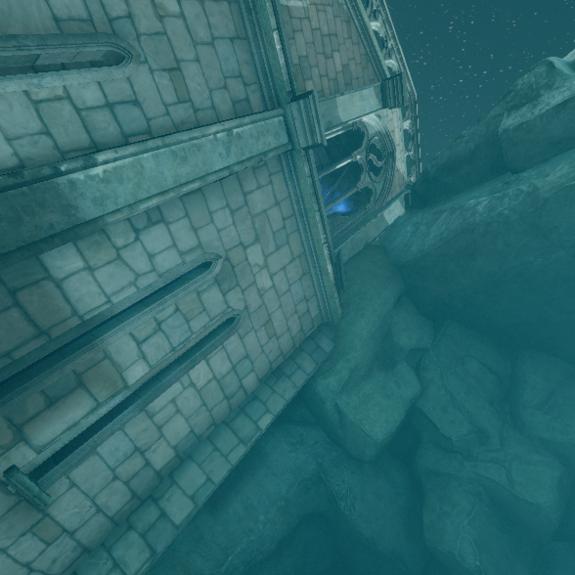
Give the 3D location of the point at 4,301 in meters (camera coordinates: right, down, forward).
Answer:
(-2.56, 0.13, 2.84)

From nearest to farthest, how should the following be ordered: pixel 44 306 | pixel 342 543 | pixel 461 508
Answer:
pixel 44 306 < pixel 461 508 < pixel 342 543

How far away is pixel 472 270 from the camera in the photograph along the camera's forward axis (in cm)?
592

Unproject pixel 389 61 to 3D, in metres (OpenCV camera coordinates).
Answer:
(2.99, -6.59, 9.35)

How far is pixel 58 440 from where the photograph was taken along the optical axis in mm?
3236

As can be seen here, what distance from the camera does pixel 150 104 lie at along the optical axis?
11.9 feet

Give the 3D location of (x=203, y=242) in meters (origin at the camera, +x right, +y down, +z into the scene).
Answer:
(-1.14, -0.61, 4.30)

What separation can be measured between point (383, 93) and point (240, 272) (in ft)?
22.9

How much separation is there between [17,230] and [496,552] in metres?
7.96

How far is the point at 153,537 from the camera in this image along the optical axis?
152 inches

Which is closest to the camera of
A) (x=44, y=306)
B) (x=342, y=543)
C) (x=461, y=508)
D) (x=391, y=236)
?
(x=44, y=306)

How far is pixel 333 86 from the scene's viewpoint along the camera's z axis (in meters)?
7.69

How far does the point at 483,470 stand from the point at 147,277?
6.41m

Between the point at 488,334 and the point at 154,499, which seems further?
the point at 488,334

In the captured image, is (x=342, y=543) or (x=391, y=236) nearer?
(x=342, y=543)

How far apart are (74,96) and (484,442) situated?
25.9 feet

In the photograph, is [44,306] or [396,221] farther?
[396,221]

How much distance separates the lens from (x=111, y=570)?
357 cm

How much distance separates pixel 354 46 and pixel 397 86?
4.85 ft

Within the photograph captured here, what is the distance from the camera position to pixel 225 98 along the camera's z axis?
4.33m

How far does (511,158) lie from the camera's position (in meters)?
5.84

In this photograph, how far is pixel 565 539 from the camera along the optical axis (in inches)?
266

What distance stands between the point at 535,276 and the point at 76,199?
6.46m
